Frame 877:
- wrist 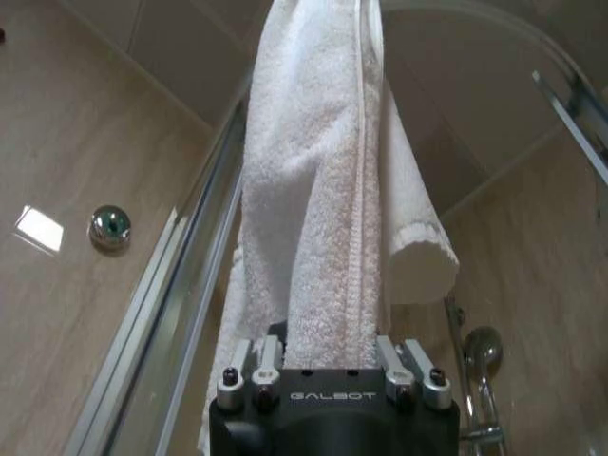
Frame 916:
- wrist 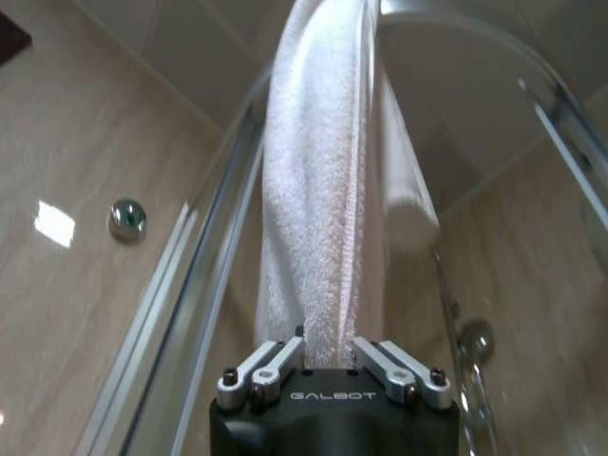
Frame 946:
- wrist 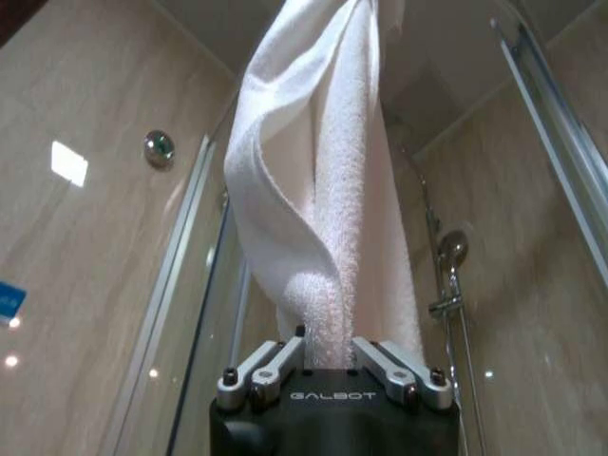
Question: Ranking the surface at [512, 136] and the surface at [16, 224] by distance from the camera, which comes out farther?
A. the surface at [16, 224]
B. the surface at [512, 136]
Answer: B. the surface at [512, 136]

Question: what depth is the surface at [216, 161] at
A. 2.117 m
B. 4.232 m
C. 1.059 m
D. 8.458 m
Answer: C. 1.059 m

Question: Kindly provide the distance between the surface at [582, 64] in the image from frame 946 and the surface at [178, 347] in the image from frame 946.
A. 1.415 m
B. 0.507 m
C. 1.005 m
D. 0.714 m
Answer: A. 1.415 m

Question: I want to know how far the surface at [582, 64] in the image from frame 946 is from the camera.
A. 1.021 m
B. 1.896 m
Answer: A. 1.021 m

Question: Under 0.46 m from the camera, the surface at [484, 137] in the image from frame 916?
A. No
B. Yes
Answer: A. No

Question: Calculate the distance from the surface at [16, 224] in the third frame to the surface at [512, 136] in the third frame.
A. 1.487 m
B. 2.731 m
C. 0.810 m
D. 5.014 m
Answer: A. 1.487 m

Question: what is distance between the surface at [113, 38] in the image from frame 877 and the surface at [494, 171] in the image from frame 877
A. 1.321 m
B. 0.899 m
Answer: A. 1.321 m

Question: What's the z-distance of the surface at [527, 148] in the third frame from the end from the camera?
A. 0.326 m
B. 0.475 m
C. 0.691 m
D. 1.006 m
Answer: D. 1.006 m

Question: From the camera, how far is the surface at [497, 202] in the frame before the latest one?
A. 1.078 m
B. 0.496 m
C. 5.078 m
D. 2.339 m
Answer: A. 1.078 m

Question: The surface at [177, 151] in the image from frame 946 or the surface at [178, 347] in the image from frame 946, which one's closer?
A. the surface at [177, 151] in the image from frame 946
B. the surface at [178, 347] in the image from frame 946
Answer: B. the surface at [178, 347] in the image from frame 946

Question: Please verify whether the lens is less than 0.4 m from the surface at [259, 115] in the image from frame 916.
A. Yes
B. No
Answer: B. No

